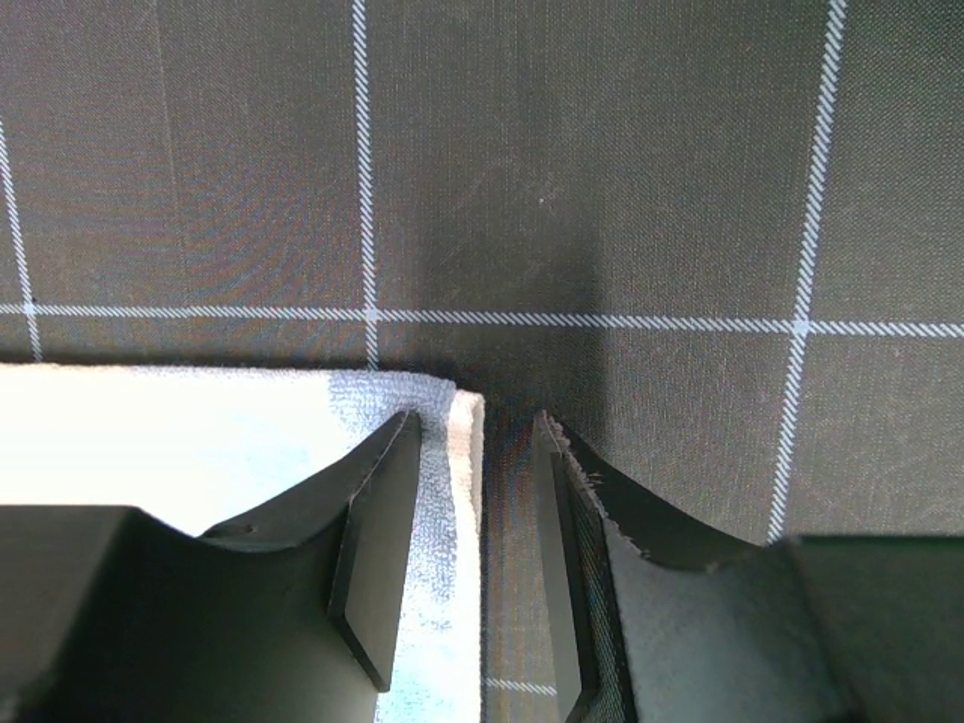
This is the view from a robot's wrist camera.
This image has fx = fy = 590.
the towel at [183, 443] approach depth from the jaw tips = 8 millimetres
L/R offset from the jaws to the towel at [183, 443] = 84 millimetres to the left
